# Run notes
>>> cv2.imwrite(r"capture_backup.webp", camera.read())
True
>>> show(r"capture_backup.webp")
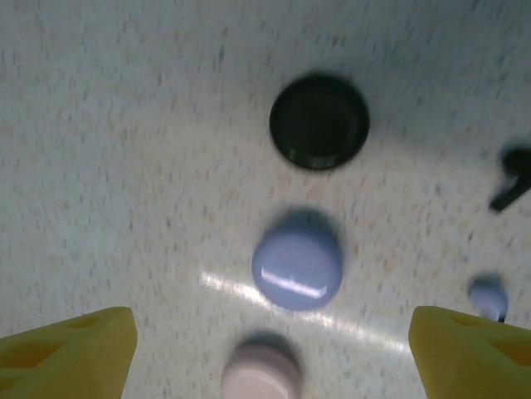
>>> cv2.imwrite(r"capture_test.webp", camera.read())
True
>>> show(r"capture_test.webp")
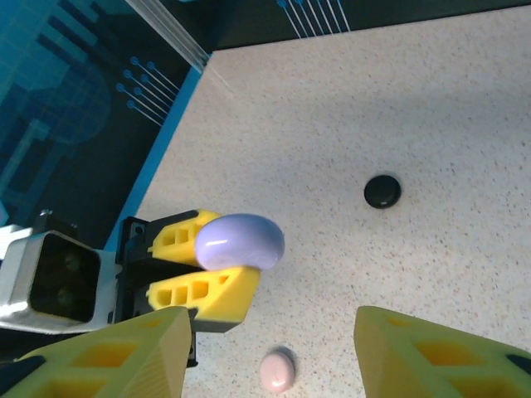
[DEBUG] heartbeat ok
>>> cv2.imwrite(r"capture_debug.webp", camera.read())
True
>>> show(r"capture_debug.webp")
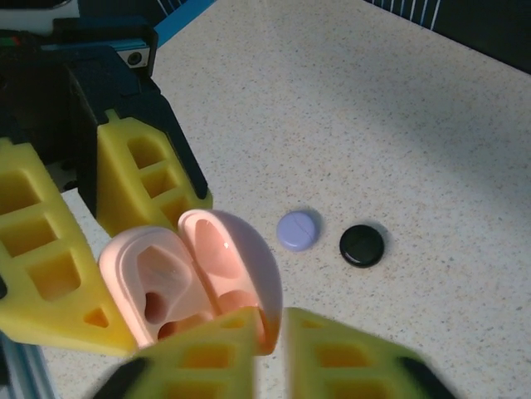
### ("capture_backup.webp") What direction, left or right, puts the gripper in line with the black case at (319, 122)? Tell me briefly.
Looks like right.

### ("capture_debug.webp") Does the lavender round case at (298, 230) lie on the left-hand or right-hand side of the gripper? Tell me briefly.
Going by the photo, right.

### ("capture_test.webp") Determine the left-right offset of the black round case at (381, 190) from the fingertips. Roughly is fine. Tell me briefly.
It's 15 cm to the right.

